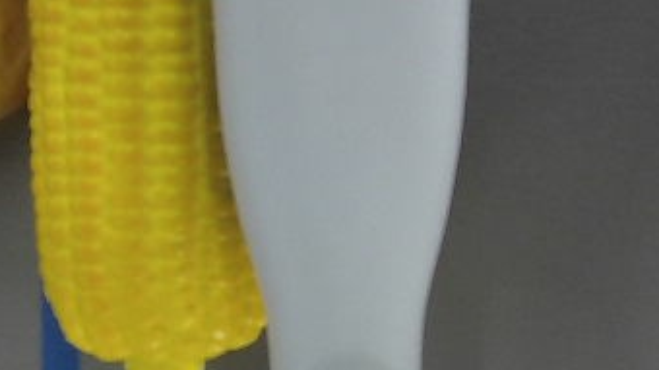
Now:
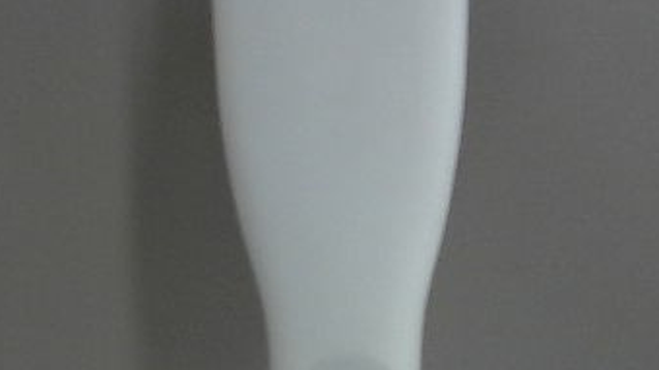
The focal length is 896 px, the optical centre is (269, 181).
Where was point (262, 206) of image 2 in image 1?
moved
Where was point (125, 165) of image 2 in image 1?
out of view
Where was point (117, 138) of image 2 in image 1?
out of view
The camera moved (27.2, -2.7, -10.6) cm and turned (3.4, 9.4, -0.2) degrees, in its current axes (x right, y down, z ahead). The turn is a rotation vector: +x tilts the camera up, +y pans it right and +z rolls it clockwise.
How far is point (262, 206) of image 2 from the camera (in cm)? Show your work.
In image 1: it moved, so can't triangulate
Depth by eye ≈ 12.9 cm
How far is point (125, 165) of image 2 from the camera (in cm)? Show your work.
In image 1: out of view, so can't triangulate
Depth by eye ≈ 29.1 cm
